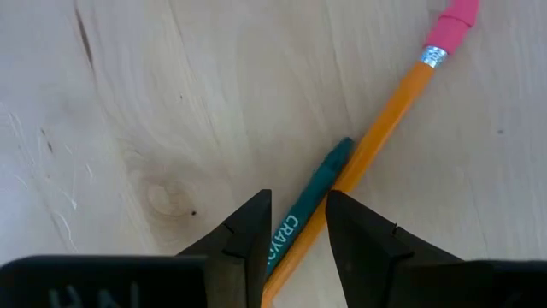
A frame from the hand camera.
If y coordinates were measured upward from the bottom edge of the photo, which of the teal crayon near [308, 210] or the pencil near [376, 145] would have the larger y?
The pencil
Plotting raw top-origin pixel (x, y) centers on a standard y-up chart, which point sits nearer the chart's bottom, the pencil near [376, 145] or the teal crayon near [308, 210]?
The pencil
